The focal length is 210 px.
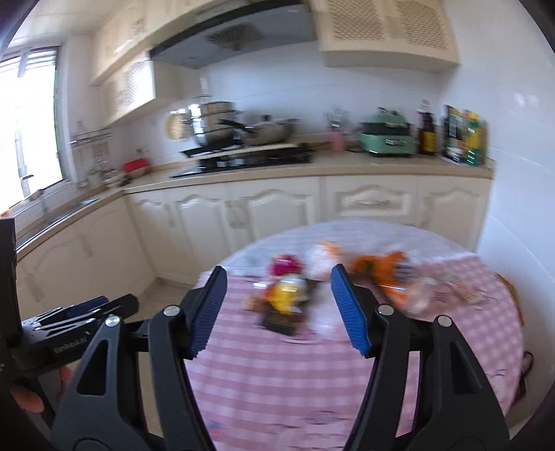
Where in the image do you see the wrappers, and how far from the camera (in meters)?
[287, 295], 0.269 meters

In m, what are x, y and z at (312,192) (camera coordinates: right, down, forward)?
(0.132, -0.086, 0.852)

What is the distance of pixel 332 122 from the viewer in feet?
3.79

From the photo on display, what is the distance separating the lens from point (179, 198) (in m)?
1.04

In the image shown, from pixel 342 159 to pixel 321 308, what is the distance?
0.75 m

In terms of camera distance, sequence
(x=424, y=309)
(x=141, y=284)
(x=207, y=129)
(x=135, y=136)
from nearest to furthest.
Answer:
(x=424, y=309), (x=207, y=129), (x=141, y=284), (x=135, y=136)

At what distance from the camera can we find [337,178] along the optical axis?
2.627ft

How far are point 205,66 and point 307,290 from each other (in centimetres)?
165.0

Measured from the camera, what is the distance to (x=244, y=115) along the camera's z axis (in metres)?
1.33

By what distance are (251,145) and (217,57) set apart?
800 millimetres

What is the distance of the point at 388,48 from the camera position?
2.310ft

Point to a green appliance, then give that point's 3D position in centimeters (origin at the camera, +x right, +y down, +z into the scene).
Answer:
[385,138], at (45.7, -32.4, 79.9)

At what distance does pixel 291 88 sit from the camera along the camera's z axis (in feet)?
3.92

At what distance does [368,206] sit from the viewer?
2.671 ft

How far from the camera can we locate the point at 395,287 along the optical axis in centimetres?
23.7

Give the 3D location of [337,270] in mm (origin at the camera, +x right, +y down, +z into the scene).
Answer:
(32, 30, 110)

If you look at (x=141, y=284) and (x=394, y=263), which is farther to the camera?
(x=141, y=284)

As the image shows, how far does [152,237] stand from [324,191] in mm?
1121

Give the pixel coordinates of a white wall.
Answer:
[513, 207]

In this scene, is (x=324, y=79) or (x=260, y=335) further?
(x=324, y=79)
